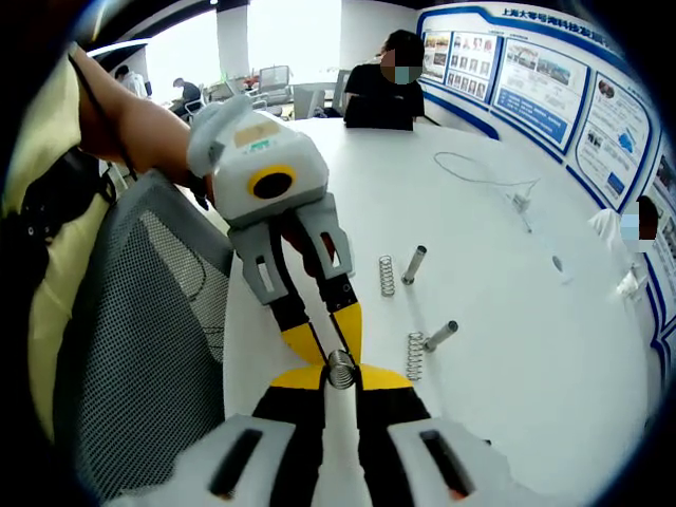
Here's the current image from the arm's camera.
pixel [508, 133] depth - 166.4 cm
pixel [467, 252] depth - 30.3 cm
pixel [177, 373] depth - 17.1 cm
pixel [299, 271] depth - 27.3 cm
